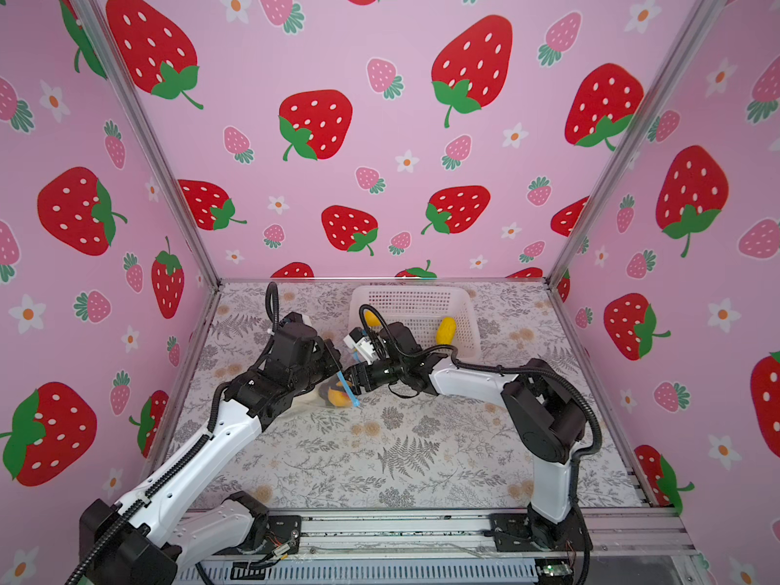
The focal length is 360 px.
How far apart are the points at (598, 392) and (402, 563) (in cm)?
72.4
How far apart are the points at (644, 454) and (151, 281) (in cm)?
131.5
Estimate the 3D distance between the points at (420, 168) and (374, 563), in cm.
94.8
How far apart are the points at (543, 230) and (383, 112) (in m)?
0.629
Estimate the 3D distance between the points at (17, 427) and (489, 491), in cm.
89.8
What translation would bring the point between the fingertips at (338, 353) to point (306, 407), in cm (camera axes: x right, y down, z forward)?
-9.5, 15.8, 14.8
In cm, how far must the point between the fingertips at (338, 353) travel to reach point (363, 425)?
24.7
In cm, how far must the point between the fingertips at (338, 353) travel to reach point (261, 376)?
24.8
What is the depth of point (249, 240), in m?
1.147
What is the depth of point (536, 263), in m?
1.239
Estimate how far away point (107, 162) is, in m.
0.777
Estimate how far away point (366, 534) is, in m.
0.772
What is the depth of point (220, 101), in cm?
84.1
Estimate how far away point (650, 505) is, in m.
0.814
